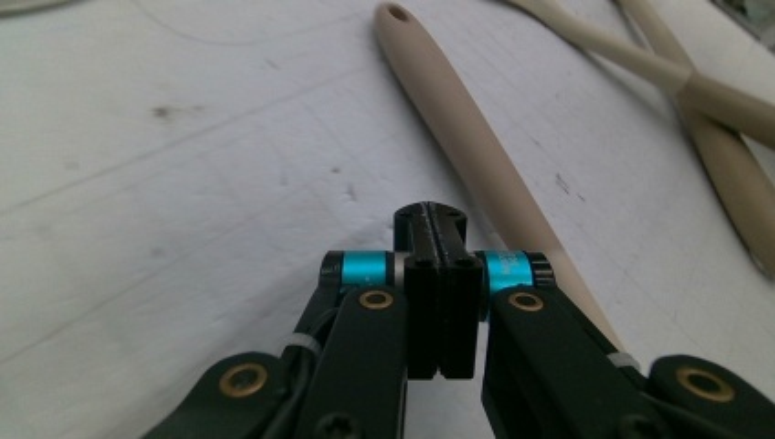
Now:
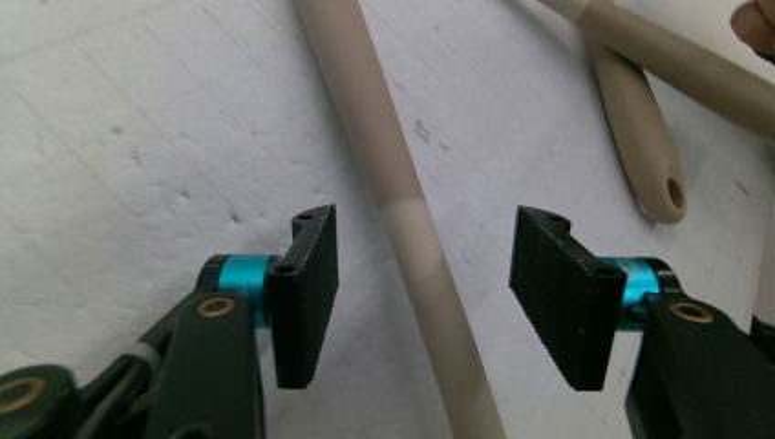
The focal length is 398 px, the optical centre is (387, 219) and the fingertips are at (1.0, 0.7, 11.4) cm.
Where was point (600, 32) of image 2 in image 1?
[699, 102]
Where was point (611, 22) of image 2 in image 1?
[709, 94]
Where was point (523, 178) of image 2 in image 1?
[650, 229]
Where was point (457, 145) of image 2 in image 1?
[592, 197]
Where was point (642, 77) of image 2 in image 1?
[740, 141]
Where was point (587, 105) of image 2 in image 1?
[690, 165]
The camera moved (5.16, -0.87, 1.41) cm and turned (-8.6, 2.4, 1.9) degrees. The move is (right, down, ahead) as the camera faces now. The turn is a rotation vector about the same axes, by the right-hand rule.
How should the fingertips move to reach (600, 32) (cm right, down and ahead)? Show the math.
Match in image 1: (699, 102)
Lens distortion: small
Without the rotation = (699, 102) rotated by (8.6, -2.4, -1.9) degrees = (685, 28)
Disparity in x = 685 - 600 = 85 px
Pixels from centre = 685 - 387 = 298 px
Depth = (focal length * move right - pixels from centre * move ahead) / disparity = (398 * 5.16 - 298 * 1.41) / 85 = (2053.68 - 420.18) / 85 = 1633.5 / 85 = 19.2 cm
Right of the camera = (x - centre x) * depth / focal length = (600 - 387) * 19.2 / 398 = 10.3 cm
Down from the camera = (y - centre y) * depth / focal length = (32 - 219) * 19.2 / 398 = -9.0 cm
Offset = (right, down, depth) - fingertips = (10.3, -9.0, 19.2) - (1.0, 0.7, 11.4) = (9.3, -9.7, 7.8) cm
Between the fingers? no
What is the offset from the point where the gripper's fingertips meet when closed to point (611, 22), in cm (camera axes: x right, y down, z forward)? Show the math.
Match in image 1: (709, 94)
Lens distortion: small
Without the rotation = (709, 94) rotated by (8.6, -2.4, -1.9) degrees = (696, 19)
Disparity in x = 696 - 611 = 85 px
Pixels from centre = 696 - 387 = 309 px
Depth = (focal length * move right - pixels from centre * move ahead) / disparity = (398 * 5.16 - 309 * 1.41) / 85 = (2053.68 - 435.69) / 85 = 1617.99 / 85 = 19.0 cm
Right of the camera = (x - centre x) * depth / focal length = (611 - 387) * 19.0 / 398 = 10.7 cm
Down from the camera = (y - centre y) * depth / focal length = (22 - 219) * 19.0 / 398 = -9.4 cm
Offset = (right, down, depth) - fingertips = (10.7, -9.4, 19.0) - (1.0, 0.7, 11.4) = (9.7, -10.1, 7.6) cm
Between the fingers? no
